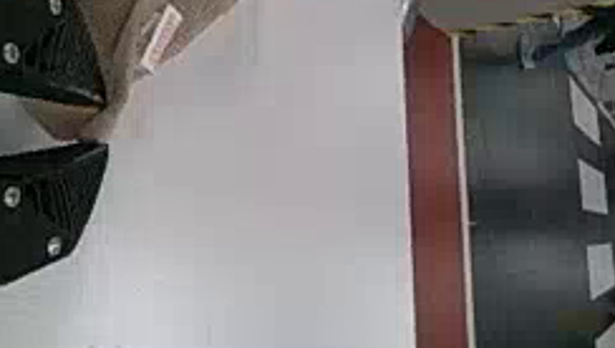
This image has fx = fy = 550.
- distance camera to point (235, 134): 11.6 inches
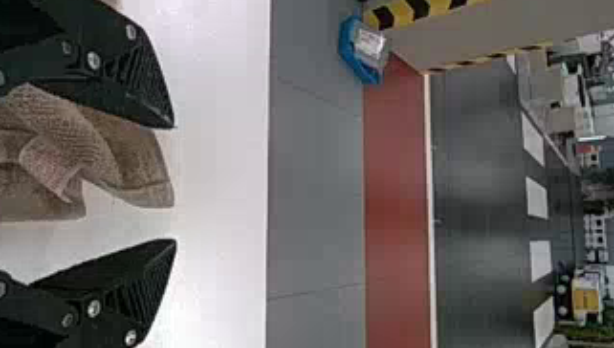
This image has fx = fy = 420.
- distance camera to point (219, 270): 11.7 inches
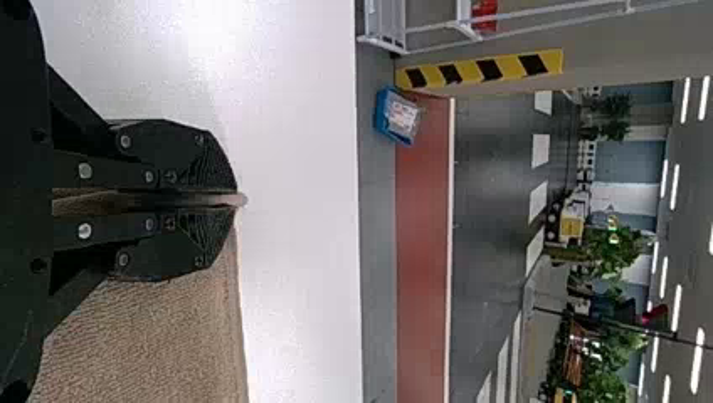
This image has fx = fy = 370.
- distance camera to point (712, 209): 261.9 inches
